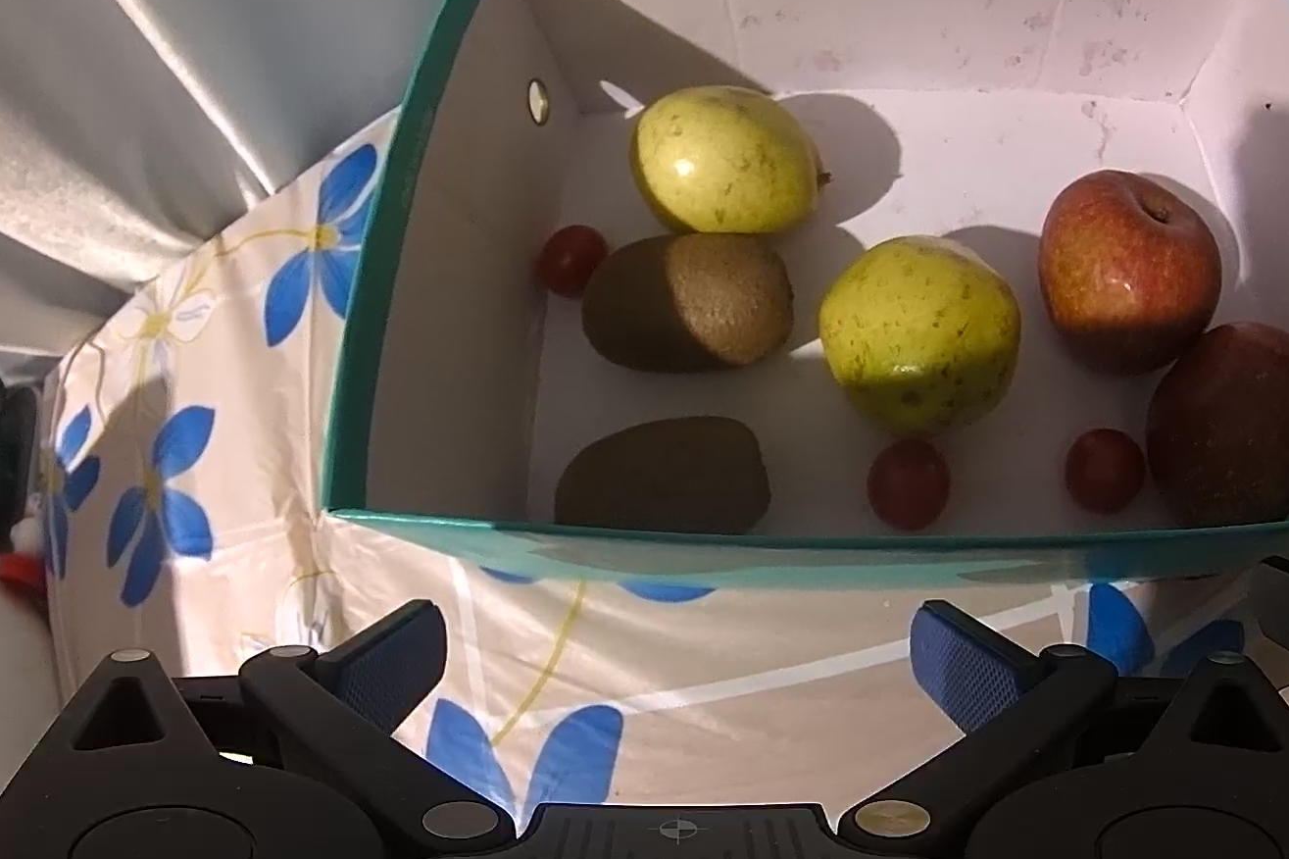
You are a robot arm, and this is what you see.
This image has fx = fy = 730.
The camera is twenty-four centimetres above the tabletop.
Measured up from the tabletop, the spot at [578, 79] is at two centimetres.
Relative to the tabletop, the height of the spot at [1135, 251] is six centimetres.
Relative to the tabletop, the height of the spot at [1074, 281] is four centimetres.
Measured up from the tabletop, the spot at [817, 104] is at zero centimetres.
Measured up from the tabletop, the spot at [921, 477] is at two centimetres.
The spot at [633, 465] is three centimetres above the tabletop.
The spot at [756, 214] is four centimetres above the tabletop.
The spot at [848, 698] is zero centimetres above the tabletop.
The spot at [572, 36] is five centimetres above the tabletop.
